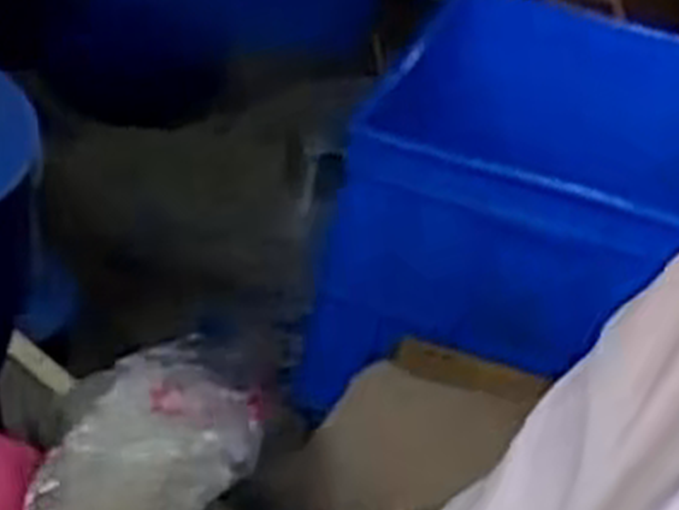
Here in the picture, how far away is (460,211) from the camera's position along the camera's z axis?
5.065 ft

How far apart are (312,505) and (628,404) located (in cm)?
103.2

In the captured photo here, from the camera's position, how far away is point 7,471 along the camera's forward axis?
75.8 cm

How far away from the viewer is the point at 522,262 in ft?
5.22

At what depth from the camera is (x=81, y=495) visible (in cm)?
76.0

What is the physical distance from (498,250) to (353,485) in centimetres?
38.0

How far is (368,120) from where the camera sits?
1.58 metres

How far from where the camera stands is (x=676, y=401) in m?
0.27

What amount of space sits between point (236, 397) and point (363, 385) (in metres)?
0.48

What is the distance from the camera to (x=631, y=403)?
275mm

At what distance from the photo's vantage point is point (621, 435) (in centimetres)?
27.3

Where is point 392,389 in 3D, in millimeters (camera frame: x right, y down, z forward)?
(47, 127, 1335)

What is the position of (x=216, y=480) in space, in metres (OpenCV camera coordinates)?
(-0.075, 0.138, 0.845)

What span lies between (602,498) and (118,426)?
1.940 feet

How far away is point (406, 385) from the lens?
1.35m

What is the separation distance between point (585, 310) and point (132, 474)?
943 mm

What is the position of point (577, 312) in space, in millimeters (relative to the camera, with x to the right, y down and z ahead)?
(262, 67, 1656)

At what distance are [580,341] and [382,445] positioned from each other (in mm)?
418
